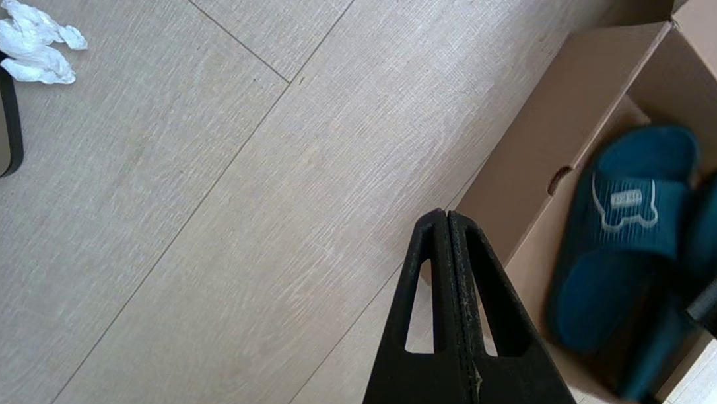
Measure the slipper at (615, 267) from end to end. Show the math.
True span ≈ 28.2 cm
Edge pixels: (595, 349), (650, 126)
Apparent span = √((650 − 595)² + (349 − 126)²) = 230 px
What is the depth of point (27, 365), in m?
0.353
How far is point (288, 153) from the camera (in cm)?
37.5
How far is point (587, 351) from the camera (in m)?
0.558
